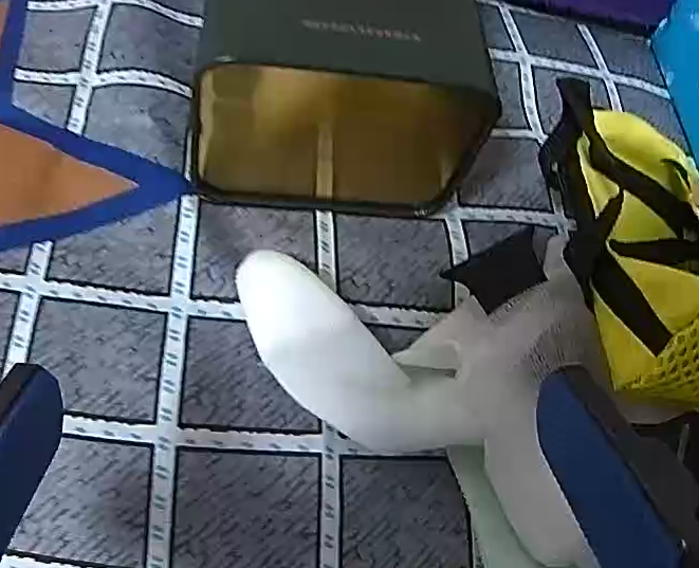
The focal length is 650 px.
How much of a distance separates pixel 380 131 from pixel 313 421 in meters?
0.079

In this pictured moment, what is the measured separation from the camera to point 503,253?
182 millimetres

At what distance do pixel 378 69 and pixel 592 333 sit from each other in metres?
0.088

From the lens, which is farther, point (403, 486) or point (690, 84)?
point (690, 84)

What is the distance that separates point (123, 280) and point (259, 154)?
0.053 m

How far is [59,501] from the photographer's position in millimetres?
147

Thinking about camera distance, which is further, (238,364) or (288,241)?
(288,241)

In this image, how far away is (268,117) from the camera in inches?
6.44

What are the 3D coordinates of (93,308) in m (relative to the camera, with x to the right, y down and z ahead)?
(-0.071, 0.008, 0.171)

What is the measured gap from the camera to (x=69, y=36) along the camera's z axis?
0.208 metres

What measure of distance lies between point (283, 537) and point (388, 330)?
67 mm

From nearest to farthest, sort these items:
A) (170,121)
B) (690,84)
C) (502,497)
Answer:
(502,497), (170,121), (690,84)

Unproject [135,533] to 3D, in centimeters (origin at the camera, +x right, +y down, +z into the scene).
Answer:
(-5.2, 6.4, 14.9)

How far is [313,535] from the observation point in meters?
0.159

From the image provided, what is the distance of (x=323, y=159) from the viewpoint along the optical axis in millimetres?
181

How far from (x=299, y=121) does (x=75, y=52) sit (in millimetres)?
101

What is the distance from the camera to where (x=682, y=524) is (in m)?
0.073

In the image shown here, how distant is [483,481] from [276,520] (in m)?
0.055

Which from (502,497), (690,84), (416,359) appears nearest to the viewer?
(502,497)

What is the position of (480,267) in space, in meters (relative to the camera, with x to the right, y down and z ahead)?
(0.037, -0.004, 0.181)

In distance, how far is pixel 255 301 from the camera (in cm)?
16.9

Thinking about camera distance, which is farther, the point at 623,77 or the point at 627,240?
the point at 623,77

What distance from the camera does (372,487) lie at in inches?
6.61
